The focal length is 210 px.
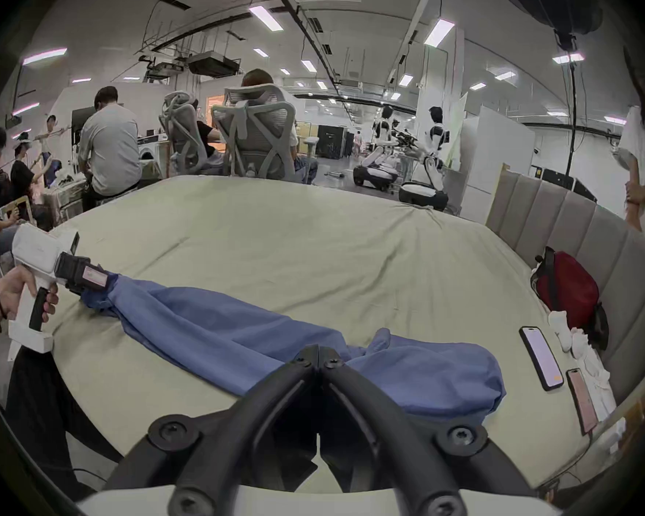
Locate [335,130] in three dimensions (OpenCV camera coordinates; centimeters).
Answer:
(43.0, -427.3, 616.4)

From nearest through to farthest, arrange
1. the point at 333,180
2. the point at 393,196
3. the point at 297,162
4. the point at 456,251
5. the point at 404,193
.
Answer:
1. the point at 456,251
2. the point at 297,162
3. the point at 404,193
4. the point at 393,196
5. the point at 333,180

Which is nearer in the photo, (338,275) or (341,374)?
(341,374)

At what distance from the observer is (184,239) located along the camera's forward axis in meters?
0.441

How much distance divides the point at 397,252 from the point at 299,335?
0.376 metres

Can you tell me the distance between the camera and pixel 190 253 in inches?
15.51

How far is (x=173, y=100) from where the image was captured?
97.5cm

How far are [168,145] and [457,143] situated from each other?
13.825 ft

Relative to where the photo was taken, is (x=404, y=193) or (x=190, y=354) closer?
(x=190, y=354)

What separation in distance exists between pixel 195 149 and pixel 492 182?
3535 mm

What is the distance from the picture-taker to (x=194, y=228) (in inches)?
19.41

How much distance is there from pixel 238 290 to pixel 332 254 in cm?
22.3

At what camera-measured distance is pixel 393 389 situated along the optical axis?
17.9cm

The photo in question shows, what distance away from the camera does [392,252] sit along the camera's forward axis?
50.8 cm

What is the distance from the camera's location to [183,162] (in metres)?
1.341

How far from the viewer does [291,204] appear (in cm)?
74.6

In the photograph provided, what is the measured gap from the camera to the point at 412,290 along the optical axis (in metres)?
0.384

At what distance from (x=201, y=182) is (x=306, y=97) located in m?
7.333

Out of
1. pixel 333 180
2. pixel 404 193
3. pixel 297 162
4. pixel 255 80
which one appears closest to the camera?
pixel 255 80

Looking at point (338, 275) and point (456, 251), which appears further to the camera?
point (456, 251)

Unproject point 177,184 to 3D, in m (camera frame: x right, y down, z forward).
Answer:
(-0.791, -0.396, 0.914)

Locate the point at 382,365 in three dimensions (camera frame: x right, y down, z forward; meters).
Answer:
(0.065, 0.116, 0.199)

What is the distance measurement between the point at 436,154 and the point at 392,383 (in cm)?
302.3
